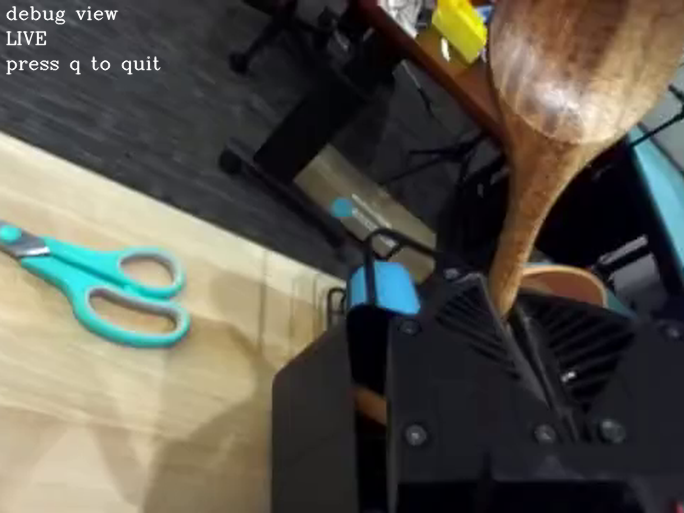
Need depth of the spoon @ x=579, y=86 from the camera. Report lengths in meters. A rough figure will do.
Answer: ~0.17 m
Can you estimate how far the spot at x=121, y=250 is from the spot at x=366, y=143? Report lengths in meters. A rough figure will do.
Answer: ~2.23 m
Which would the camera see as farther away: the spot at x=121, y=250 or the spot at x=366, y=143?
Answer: the spot at x=366, y=143
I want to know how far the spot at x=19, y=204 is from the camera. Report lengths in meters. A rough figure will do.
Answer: ~0.36 m
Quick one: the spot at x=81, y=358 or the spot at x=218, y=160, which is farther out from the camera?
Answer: the spot at x=218, y=160
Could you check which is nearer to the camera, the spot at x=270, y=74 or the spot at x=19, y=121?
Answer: the spot at x=19, y=121
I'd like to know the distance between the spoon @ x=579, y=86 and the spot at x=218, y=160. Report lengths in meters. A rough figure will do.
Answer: ~1.79 m
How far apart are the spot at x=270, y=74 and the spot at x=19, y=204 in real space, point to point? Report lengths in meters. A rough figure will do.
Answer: ~2.11 m
